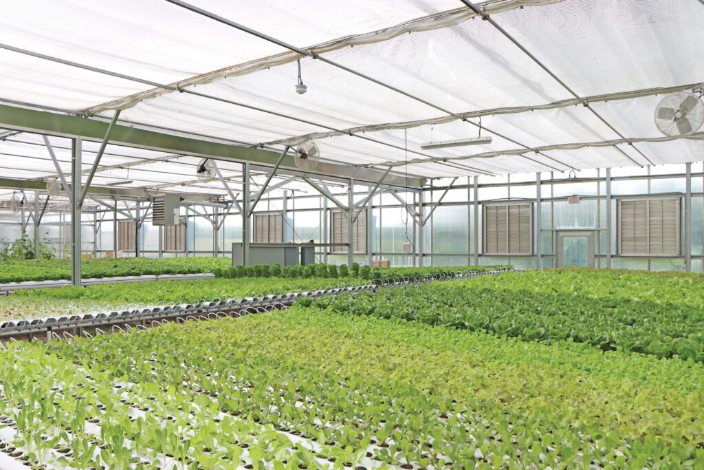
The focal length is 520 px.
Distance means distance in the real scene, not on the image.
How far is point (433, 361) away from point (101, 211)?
2451 cm

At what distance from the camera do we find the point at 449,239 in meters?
18.1

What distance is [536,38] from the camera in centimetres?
517

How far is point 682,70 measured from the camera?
5980 millimetres

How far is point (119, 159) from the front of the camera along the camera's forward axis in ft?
39.5

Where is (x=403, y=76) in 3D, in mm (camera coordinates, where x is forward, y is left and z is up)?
(6293, -624, 1910)

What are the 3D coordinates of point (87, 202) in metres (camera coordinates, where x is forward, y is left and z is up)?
(23.12, 11.68, 1.43)

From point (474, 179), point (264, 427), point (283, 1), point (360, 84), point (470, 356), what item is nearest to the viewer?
point (264, 427)

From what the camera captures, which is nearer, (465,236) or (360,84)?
(360,84)

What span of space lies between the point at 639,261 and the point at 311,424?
48.9ft

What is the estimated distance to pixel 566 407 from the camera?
7.49ft

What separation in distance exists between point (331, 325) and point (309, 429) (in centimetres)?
238

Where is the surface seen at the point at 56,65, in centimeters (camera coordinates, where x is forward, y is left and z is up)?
(575, 325, 186)

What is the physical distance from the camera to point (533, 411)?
2.26 meters

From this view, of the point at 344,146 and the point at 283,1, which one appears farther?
the point at 344,146

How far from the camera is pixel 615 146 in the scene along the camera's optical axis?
11.2 metres

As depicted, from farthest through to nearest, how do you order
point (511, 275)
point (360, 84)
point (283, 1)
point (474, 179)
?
point (474, 179) → point (511, 275) → point (360, 84) → point (283, 1)

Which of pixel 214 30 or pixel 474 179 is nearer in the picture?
pixel 214 30

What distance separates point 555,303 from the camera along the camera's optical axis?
5734 millimetres

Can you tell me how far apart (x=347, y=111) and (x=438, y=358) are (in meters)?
5.53

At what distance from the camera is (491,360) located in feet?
10.7

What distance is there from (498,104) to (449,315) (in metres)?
4.10

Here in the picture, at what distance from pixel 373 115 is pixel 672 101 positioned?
405cm
